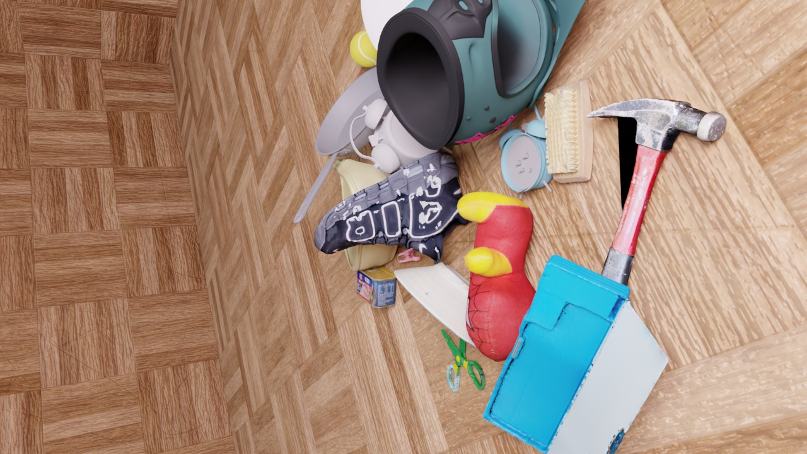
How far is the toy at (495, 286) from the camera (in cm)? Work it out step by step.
Endpoints: (493, 192), (505, 359)
Physical span ≈ 21.5 cm
Span in pixels = sqrt((505 - 493)^2 + (359 - 192)^2) = 167 px
Focal length ≈ 580 px
Depth = focal length * physical span / span in pixels = 580 * 21.5 / 167 = 74.7 cm
